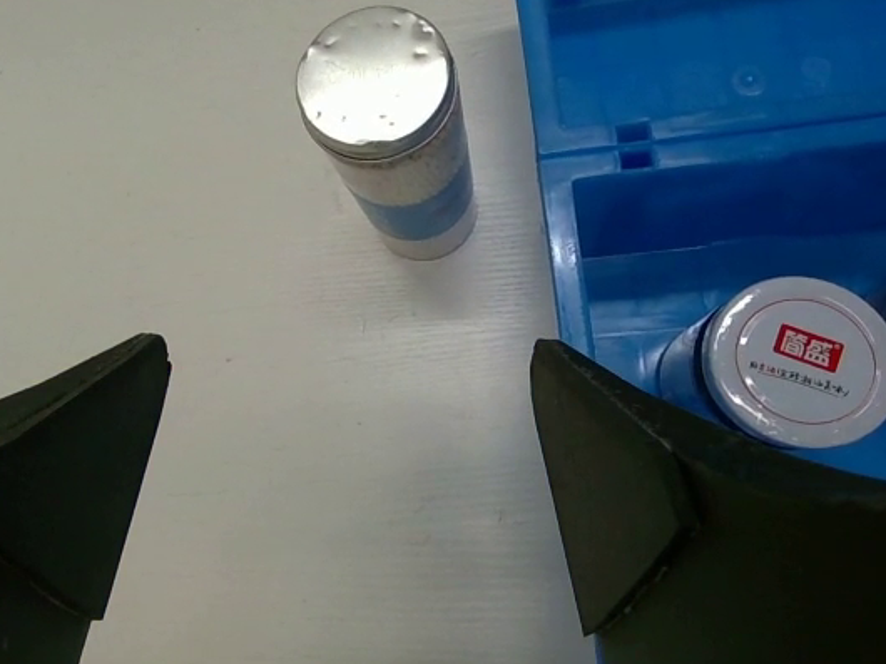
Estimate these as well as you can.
Query: How much more must the gripper move forward for its fingers to be level with the short silver-lidded jar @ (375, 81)?
[A] 17.6 in
[B] 4.8 in
[C] 9.2 in
[D] 2.5 in
Result: B
Query: How far into the scene is the blue bin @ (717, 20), counting from the camera?
[A] 14.5 in
[B] 7.4 in
[C] 3.7 in
Result: A
Query: For the blue bin, what's the left/right correction for the gripper?
[A] right 7.9 in
[B] left 7.9 in
Result: A
